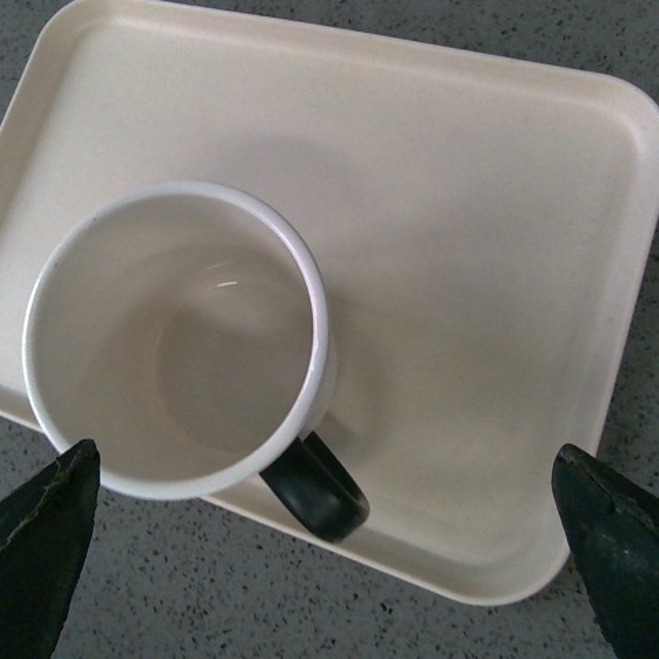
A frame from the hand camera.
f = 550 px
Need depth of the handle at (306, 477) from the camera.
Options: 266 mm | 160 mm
160 mm
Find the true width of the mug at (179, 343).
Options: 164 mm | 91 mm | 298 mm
91 mm
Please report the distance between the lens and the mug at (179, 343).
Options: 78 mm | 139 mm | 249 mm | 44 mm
249 mm
